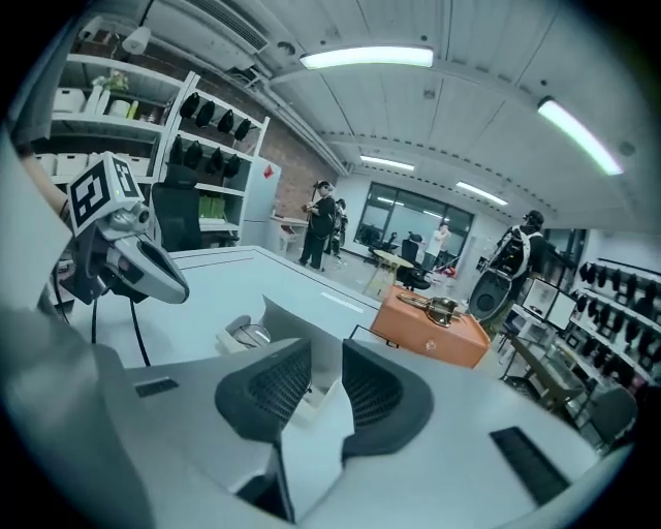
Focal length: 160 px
The camera sees pixel 209,163 at a depth of 1.1m.
Pixel 390,178 sits 4.3m from the camera.
The estimated depth of pixel 445,158 from the camera is 2.2m.
Judging by eye, pixel 372,182 is 4.5m from the camera.
Measured in 3D, the distance from pixel 444,146 to pixel 259,214 is 3.4m.
